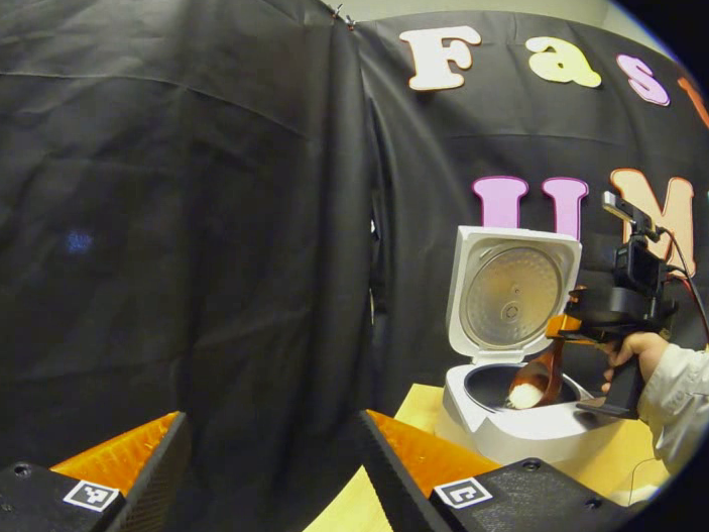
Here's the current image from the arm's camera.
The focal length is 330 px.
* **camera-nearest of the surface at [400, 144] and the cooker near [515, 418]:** cooker near [515, 418]
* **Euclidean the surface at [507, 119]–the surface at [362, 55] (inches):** 21.1
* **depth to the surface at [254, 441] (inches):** 20.8
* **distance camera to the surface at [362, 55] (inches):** 34.9
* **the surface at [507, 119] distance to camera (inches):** 29.4
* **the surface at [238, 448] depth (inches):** 19.2
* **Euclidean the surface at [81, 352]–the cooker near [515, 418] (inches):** 19.8
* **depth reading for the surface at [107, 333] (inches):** 10.8
